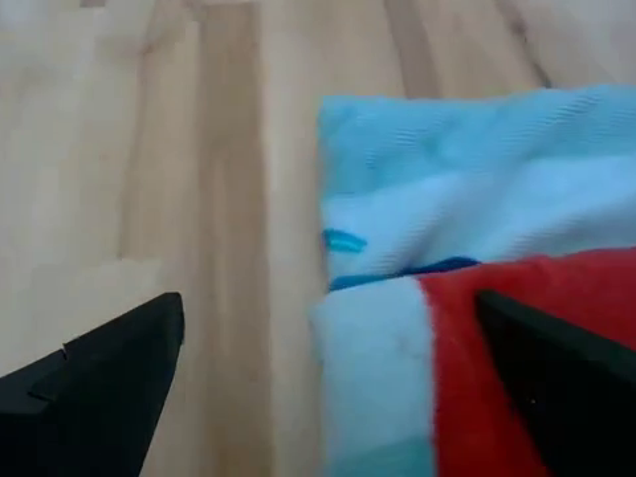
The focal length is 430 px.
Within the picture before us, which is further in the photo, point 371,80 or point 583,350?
point 371,80

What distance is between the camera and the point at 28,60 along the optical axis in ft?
0.711

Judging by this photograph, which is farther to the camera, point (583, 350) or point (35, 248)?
point (35, 248)

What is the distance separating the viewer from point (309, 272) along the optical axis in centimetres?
17.2

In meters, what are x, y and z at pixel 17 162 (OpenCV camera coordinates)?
(-0.138, -0.035, 0.189)

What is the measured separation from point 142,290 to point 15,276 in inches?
2.09

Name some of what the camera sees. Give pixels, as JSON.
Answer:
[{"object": "red band", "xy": [610, 300]}]

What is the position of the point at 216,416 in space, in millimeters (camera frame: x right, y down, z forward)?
(-35, 62, 147)

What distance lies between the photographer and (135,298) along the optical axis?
16.4 centimetres

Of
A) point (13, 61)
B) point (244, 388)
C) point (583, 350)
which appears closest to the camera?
point (583, 350)

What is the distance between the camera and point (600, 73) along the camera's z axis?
22.7cm

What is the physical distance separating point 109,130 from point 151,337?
151 millimetres

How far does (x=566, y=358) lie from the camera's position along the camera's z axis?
7.7 cm

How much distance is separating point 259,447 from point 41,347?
8.9 centimetres

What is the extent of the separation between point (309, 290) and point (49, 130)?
5.78 inches

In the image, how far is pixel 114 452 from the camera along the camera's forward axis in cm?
7.1

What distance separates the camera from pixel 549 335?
0.082 metres

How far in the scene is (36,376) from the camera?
0.060m
